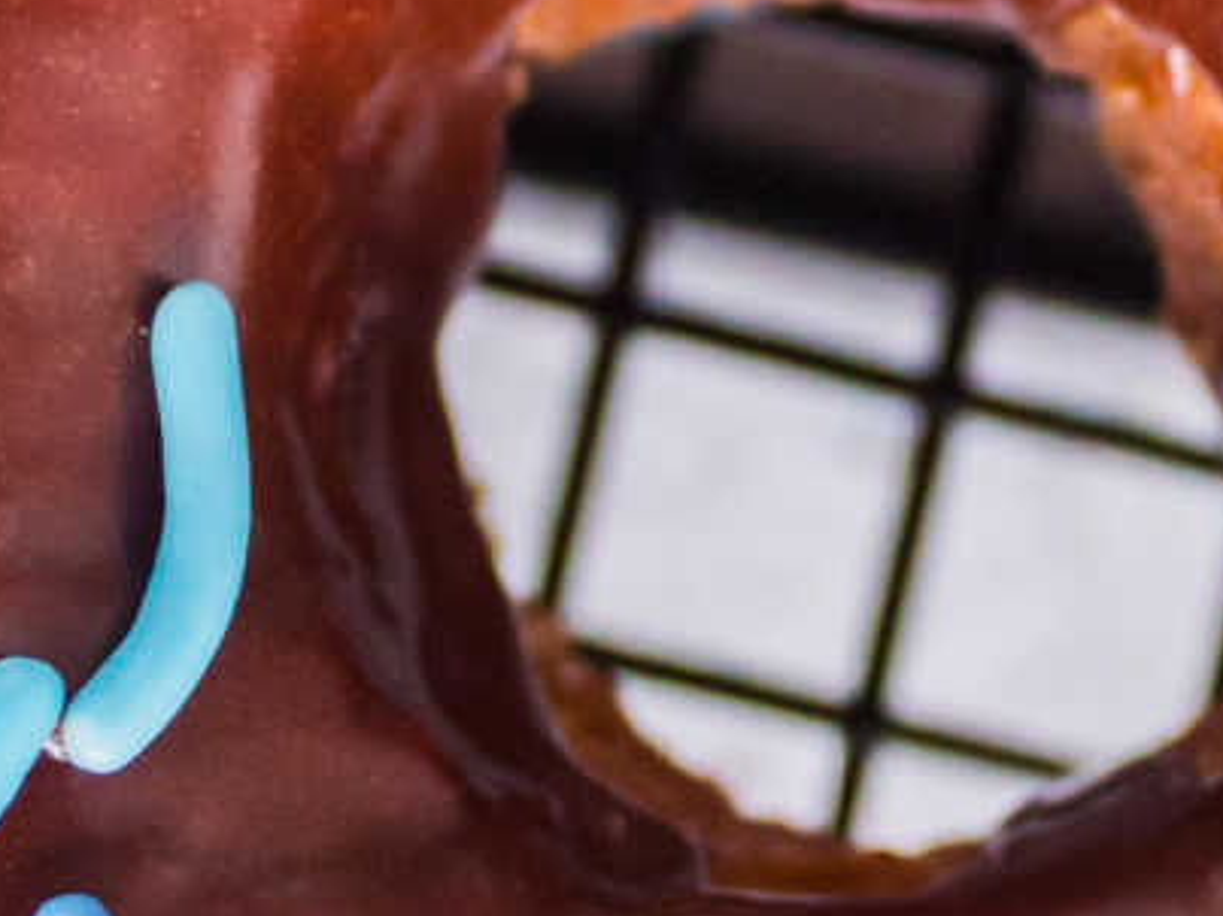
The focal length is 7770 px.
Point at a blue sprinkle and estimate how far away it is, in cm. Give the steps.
Position in the image: (186, 538)
Endpoints: (116, 771), (220, 286)
Size in pixels = √((220 − 116)² + (771 − 286)²) = 496 px
Physical size ≈ 1.2 cm
Depth = focal length × physical size / size in pixels = 7770 × 1.2 / 496 = 18.8 cm
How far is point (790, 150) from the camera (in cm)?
23.2
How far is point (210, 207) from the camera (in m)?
0.195
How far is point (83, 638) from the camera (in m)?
0.192
